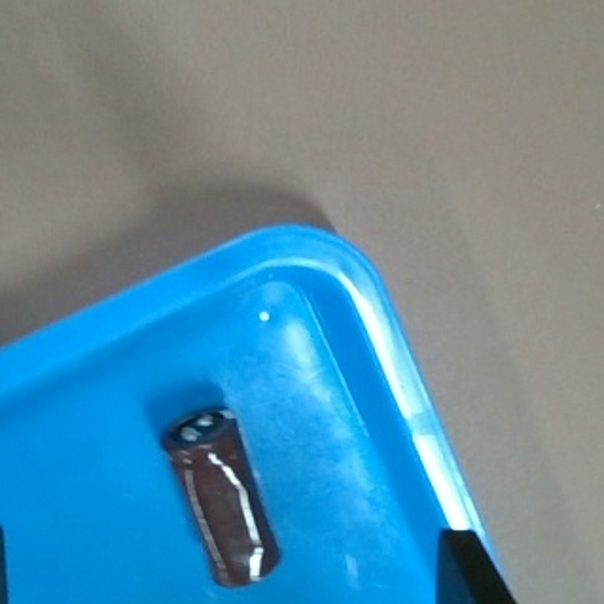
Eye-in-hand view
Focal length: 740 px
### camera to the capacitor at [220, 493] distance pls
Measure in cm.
Close to 26.0 centimeters.

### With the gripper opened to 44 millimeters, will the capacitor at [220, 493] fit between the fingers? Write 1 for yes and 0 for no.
1

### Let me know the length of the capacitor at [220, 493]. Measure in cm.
Roughly 6.5 centimeters at its longest.

